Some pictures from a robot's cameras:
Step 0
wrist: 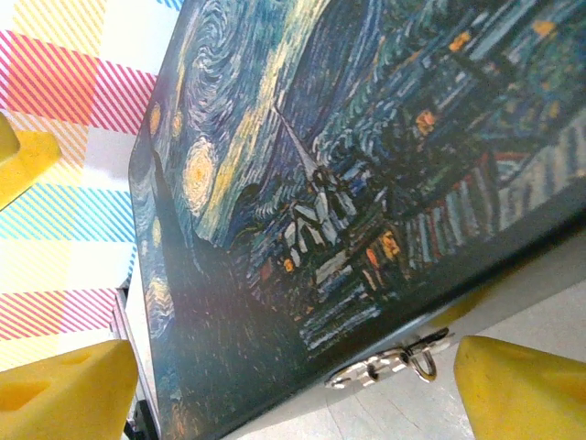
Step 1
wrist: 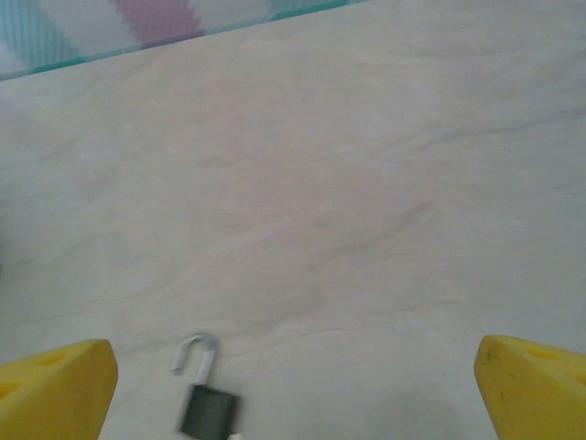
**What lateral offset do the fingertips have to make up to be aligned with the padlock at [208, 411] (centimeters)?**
5.0cm left

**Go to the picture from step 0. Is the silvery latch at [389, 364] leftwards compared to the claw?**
no

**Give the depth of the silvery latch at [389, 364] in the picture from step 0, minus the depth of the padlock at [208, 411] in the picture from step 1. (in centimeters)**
-13.0cm

